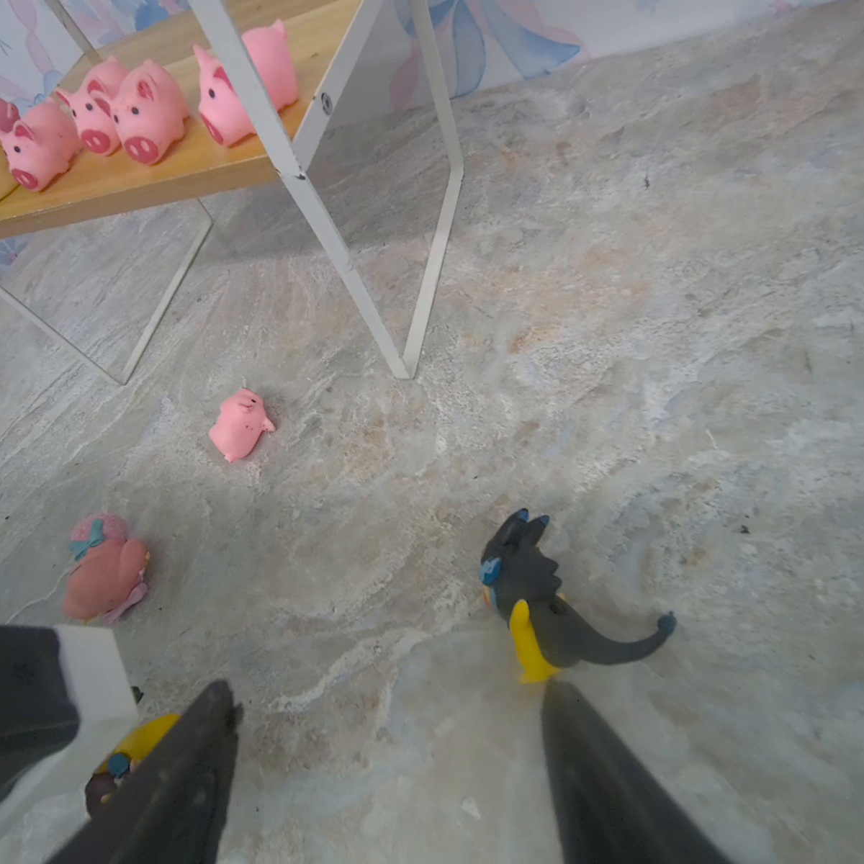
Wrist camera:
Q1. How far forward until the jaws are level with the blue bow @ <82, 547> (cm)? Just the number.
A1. 19.2

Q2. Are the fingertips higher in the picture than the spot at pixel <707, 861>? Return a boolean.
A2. True

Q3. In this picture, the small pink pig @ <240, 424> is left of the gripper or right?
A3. left

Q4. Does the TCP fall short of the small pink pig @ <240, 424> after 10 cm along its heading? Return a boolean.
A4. True

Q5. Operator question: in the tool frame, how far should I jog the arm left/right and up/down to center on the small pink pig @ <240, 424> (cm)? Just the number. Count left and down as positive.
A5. [+10.9, +5.6]

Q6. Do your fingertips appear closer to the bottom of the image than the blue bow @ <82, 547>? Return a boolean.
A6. True

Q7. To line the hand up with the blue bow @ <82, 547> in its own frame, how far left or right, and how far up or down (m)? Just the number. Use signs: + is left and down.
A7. [+0.209, +0.119]

